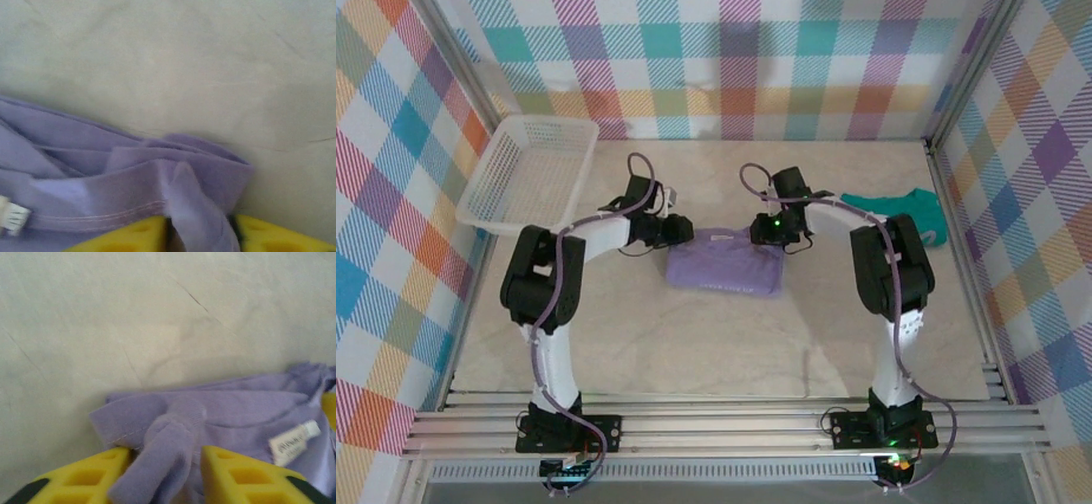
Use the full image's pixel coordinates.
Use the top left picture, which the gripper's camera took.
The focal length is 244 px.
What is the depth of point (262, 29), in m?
0.090
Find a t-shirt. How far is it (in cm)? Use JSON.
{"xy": [93, 179], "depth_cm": 10.6}
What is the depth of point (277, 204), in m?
0.093
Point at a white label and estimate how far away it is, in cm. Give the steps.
Location: (12, 215)
Endpoints: (15, 204), (15, 236)
Span in pixels = 236 − 204 = 32 px
Physical span ≈ 1.5 cm
Depth = focal length × physical span / span in pixels = 244 × 1.5 / 32 = 11.4 cm
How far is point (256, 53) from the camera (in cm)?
9.1
